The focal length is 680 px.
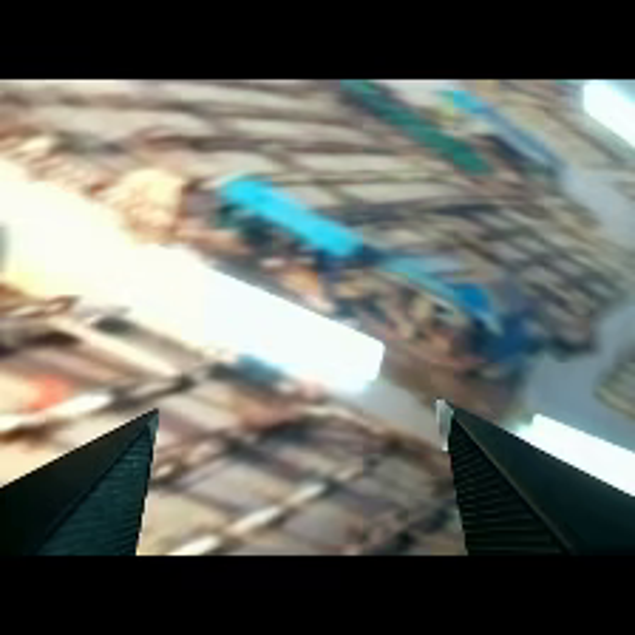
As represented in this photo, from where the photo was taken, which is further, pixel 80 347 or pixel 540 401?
pixel 540 401

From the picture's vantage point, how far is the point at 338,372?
0.467 metres

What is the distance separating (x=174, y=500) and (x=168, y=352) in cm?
8.8

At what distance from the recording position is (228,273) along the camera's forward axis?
43.0cm

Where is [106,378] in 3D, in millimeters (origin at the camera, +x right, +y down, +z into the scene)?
(-109, 29, 390)

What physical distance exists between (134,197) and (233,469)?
17.7 centimetres

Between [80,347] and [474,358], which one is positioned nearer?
[80,347]

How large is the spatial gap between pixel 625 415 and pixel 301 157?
382 millimetres

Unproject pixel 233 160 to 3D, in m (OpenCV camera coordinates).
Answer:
(-0.040, -0.108, 0.436)

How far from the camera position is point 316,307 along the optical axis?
1.511 ft

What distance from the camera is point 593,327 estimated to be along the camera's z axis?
23.51 inches

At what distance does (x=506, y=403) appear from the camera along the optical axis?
542 mm

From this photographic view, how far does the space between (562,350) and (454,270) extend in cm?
13.3

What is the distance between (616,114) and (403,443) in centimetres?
38.0

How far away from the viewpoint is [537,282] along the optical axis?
0.565 metres

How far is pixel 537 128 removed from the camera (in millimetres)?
575

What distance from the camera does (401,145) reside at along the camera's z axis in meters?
0.503

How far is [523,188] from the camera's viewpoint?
56.3cm

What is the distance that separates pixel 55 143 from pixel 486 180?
32.9 cm

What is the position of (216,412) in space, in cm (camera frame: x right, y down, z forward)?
(-4.9, 5.2, 42.3)
